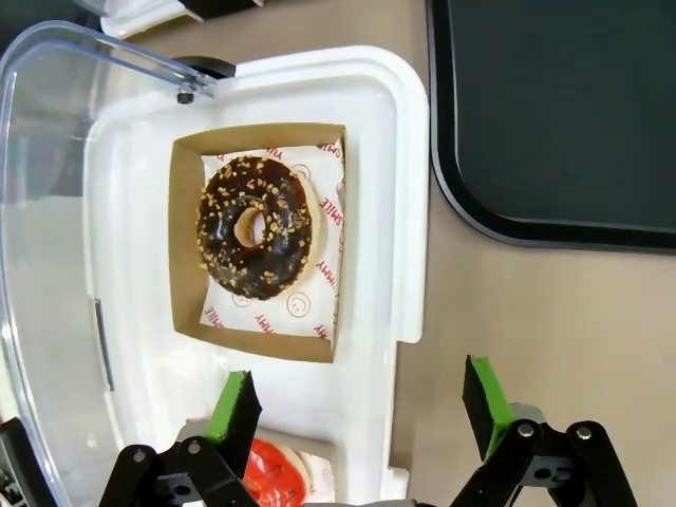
The 3D distance between the white tray at [407, 211] and pixel [603, 329] comes to 154mm.
From pixel [121, 431] to pixel [119, 337] it is 110mm.
In terms of distance to the camera, between the white tray at [407, 211] and pixel [97, 173] the larger belongs to pixel [97, 173].
A string stretched from pixel [97, 173] to pixel [194, 124] would measure 119mm.
The distance from the camera to pixel [332, 97] is 235mm.
The image puts pixel [193, 407] at a depth of 317mm.
The estimated depth of pixel [603, 329] from the camera is 206mm.
